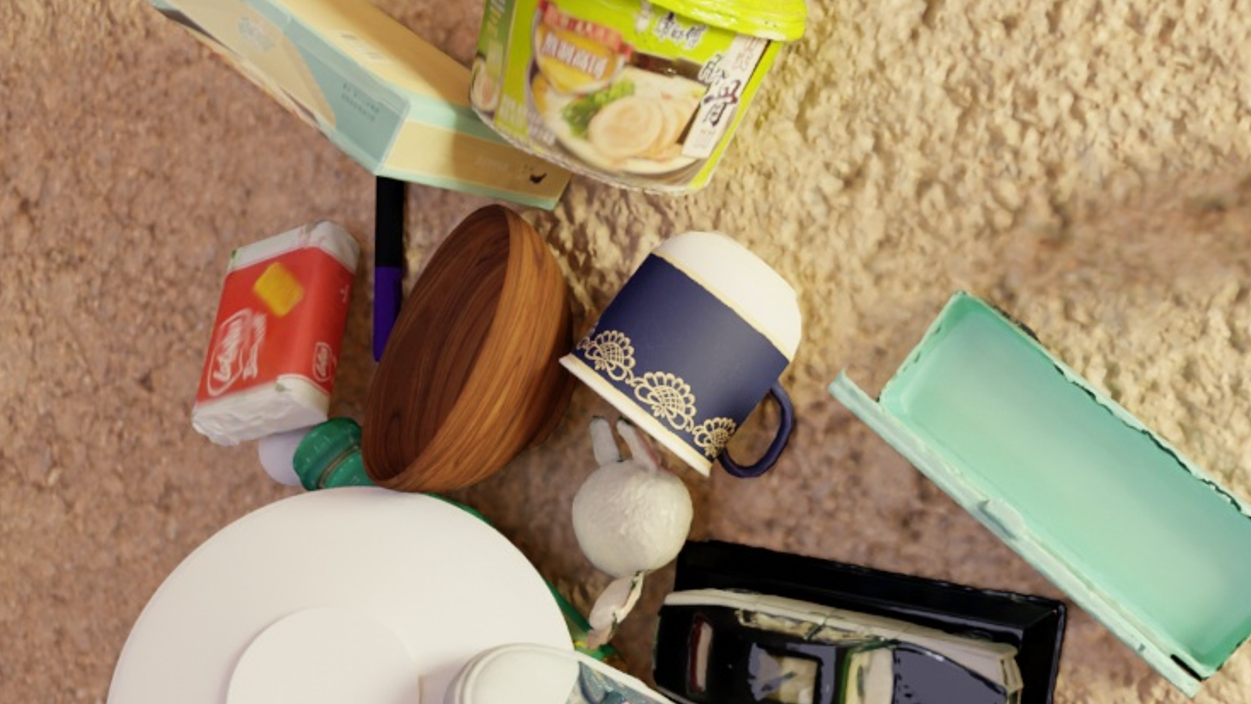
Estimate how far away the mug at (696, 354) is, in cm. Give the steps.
Endpoints: (621, 289), (793, 431)
Real span ≈ 10.2 cm
Apparent span = √((793 − 621)² + (431 − 289)²) = 223 px
Focal length ≈ 1560 px
Distance = focal length × real span / apparent span = 1560 × 10.2 / 223 = 71.4 cm
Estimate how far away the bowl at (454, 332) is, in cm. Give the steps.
Endpoints: (518, 213), (381, 486)
Real span ≈ 15.0 cm
Apparent span = √((518 − 381)² + (486 − 213)²) = 305 px
Distance = focal length × real span / apparent span = 1560 × 15.0 / 305 = 76.7 cm
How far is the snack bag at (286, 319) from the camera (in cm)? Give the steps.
Endpoints: (303, 226), (257, 440)
Real span ≈ 11.7 cm
Apparent span = √((303 − 257)² + (440 − 226)²) = 219 px
Distance = focal length × real span / apparent span = 1560 × 11.7 / 219 = 83.3 cm
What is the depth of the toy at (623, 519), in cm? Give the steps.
Endpoints: (596, 416), (596, 650)
Real span ≈ 11.1 cm
Apparent span = 650 − 416 = 234 px
Distance = focal length × real span / apparent span = 1560 × 11.1 / 234 = 74.0 cm
